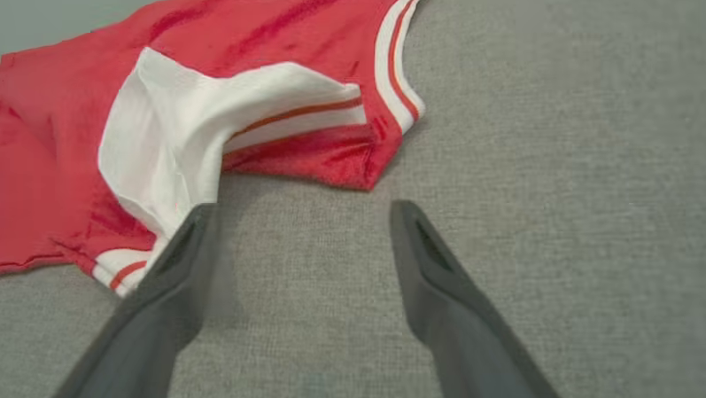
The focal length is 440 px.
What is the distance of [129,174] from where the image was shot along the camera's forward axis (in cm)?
16.9

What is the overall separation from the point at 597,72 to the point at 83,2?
0.873 meters

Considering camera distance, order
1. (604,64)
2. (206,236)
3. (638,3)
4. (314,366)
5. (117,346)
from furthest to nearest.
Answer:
(638,3)
(604,64)
(314,366)
(206,236)
(117,346)

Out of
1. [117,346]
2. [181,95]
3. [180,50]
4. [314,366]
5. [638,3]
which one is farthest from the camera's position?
[180,50]

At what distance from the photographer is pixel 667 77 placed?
201 mm

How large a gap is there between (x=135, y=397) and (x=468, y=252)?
13.0cm

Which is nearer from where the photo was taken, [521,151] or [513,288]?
[513,288]

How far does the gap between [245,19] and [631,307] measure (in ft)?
0.952

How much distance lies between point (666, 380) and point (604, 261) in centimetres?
3.8

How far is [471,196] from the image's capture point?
0.598 ft

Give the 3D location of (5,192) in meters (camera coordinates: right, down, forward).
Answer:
(-0.231, -0.003, 0.258)

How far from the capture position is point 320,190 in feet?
0.655

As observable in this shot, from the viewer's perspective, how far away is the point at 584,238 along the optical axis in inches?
6.45

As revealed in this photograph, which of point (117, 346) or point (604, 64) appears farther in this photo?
point (604, 64)

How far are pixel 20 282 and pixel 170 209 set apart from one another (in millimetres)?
123

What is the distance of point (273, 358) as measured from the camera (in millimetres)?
160

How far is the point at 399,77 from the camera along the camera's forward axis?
0.754 feet

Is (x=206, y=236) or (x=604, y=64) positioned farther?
(x=604, y=64)

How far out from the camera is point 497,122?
0.203 m

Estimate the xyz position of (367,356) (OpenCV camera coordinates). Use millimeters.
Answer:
(4, 54, 155)

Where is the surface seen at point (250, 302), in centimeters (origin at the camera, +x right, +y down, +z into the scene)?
(-4.2, 4.2, 17.4)

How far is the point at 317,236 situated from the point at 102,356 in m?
0.125

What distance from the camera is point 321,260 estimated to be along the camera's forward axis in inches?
7.02
